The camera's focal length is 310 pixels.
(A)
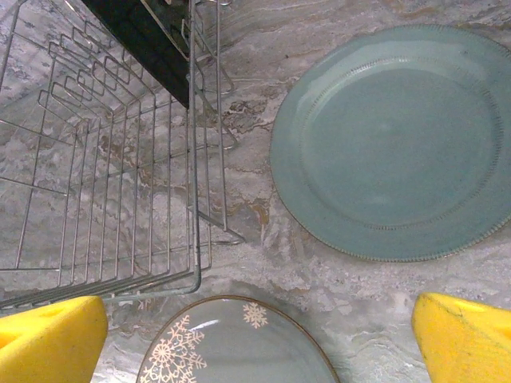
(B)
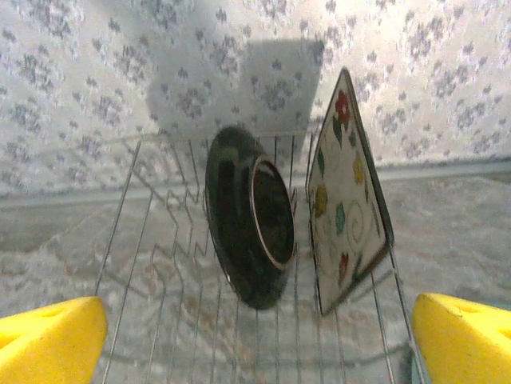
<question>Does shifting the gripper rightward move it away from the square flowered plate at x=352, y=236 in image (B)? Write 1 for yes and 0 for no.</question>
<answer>0</answer>
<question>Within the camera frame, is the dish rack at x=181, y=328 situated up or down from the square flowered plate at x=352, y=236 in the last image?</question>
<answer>Down</answer>
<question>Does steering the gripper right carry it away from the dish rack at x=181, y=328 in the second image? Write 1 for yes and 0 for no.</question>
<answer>1</answer>
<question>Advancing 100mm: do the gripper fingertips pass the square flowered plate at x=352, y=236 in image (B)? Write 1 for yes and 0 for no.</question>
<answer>0</answer>
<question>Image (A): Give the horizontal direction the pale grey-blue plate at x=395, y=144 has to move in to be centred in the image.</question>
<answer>Left</answer>
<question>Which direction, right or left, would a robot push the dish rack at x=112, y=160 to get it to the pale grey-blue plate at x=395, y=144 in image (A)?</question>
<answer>Right</answer>
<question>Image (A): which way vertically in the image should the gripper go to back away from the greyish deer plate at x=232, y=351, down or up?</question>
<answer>Up</answer>
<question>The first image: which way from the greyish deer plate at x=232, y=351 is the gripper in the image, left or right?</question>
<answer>Right</answer>
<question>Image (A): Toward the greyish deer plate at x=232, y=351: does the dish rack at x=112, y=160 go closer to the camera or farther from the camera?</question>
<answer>Closer</answer>
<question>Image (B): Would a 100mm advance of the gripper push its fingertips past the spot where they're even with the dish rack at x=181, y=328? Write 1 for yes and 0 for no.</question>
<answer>0</answer>
